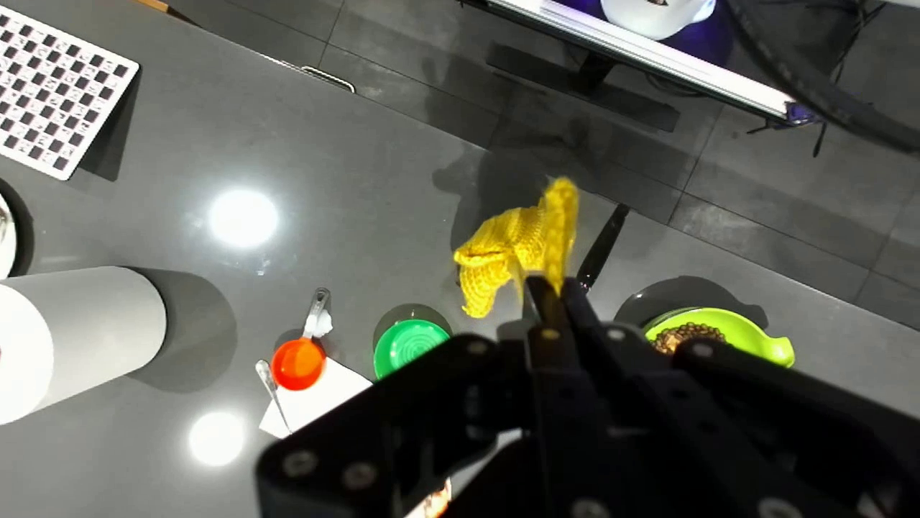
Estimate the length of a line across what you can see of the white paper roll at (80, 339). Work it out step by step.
Physical span ≈ 15.9 cm
Opposite edges: (72, 270), (86, 390)
Apparent span = √((86 - 72)² + (390 - 270)²) = 121 px
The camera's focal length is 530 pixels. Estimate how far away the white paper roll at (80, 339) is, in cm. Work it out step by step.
Distance from the camera = focal length × physical span / apparent span = 530 × 15.9 / 121 = 69.6 cm
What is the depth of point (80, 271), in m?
0.736
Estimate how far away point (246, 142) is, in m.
0.782
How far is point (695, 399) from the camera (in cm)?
9.6
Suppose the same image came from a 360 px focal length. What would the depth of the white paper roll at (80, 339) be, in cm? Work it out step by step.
Distance from the camera = focal length × physical span / apparent span = 360 × 15.9 / 121 = 47.3 cm
